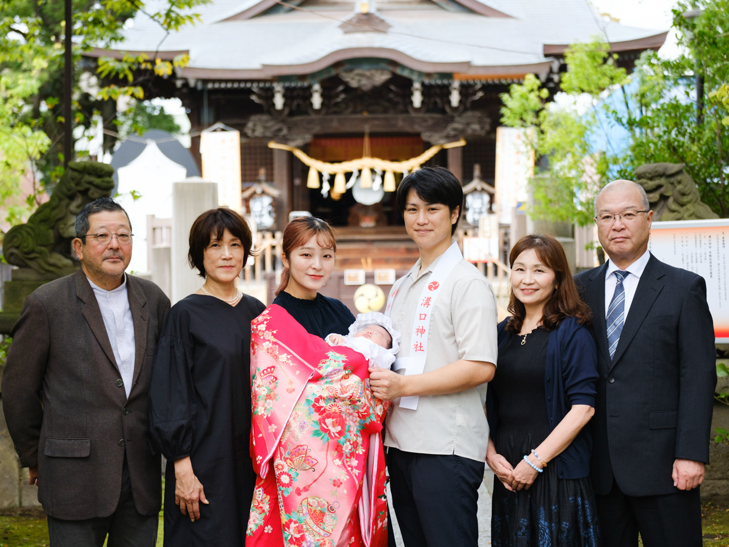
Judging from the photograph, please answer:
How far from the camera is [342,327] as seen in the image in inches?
117

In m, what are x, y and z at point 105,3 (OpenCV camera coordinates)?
(-2.54, -2.65, 6.40)

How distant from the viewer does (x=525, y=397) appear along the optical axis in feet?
8.96

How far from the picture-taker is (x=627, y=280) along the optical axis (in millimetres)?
2942

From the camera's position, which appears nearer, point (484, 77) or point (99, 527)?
point (99, 527)

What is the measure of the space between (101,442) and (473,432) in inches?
60.1

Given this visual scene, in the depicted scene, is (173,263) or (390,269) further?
(390,269)

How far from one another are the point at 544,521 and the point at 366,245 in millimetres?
10977

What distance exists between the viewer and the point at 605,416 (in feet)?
9.12

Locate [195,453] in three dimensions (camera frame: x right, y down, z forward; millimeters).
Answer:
(-694, 736, 2680)

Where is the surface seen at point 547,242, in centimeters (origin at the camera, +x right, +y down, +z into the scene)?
(77, -13, 280)

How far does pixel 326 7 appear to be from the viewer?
48.7 feet

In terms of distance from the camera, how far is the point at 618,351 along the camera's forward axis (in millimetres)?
2778

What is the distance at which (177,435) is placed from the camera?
2.58 metres

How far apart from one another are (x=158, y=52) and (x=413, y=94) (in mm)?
4834

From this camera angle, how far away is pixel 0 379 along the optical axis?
4786mm

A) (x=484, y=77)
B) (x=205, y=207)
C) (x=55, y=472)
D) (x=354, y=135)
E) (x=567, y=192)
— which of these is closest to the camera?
(x=55, y=472)

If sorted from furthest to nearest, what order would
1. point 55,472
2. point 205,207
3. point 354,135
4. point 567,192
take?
point 354,135 → point 567,192 → point 205,207 → point 55,472

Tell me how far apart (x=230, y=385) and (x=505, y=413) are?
3.79 ft

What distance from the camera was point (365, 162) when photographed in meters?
13.4

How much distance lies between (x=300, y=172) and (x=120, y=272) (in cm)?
1143

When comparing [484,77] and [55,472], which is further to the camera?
[484,77]

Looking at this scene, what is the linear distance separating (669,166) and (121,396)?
3917 mm
